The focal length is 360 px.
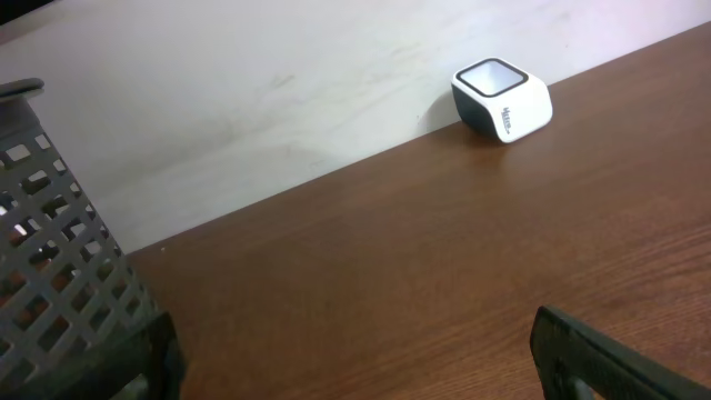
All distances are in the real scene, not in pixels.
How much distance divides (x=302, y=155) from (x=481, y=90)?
0.305m

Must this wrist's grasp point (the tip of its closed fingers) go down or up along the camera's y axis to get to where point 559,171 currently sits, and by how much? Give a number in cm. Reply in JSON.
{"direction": "up", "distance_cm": 6.7}

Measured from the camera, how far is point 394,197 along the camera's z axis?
1.602 feet

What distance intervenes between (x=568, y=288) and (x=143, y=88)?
0.615 metres

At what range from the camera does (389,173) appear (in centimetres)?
55.3

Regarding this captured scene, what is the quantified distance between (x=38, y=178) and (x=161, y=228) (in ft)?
1.268

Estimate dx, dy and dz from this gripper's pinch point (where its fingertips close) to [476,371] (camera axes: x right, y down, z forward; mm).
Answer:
(84, 85, 154)

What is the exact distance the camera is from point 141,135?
1.919ft

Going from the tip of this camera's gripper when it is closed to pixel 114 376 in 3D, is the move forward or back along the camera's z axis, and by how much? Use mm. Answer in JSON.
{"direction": "back", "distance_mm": 23}

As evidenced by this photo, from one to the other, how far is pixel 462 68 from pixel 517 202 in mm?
297

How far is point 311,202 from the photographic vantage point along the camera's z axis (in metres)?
0.569

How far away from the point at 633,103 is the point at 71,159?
84.6 cm

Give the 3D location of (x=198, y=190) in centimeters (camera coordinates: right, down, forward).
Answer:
(-28.1, -1.8, 63.6)

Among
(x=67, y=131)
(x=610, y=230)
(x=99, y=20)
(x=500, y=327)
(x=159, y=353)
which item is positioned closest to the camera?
(x=159, y=353)

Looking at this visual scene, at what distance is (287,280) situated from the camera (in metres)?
0.421

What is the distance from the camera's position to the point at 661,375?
0.210 ft

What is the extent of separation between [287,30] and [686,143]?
512mm

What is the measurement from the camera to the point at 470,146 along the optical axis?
53.4cm

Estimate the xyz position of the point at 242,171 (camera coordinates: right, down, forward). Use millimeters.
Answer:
(-200, -51, 629)

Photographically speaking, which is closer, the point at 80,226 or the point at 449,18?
the point at 80,226

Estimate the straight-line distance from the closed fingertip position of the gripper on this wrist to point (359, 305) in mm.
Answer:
259

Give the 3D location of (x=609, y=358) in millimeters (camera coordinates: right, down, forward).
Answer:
(49, 31, 70)

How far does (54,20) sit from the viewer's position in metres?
0.504

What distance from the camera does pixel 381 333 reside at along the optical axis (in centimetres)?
30.7

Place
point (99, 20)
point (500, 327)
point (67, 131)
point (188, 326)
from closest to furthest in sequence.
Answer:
point (500, 327), point (188, 326), point (99, 20), point (67, 131)

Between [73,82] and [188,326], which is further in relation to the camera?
[73,82]
